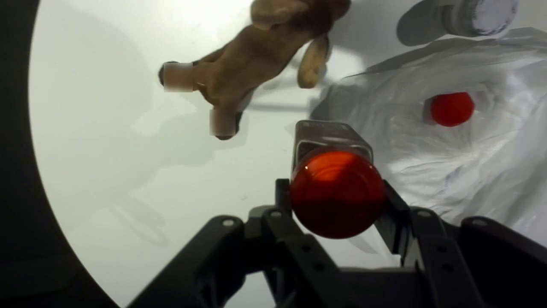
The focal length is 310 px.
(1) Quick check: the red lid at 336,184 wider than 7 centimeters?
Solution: nope
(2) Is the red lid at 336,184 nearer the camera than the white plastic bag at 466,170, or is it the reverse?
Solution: the red lid
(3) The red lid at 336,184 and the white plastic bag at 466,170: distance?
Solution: about 37.1 centimeters
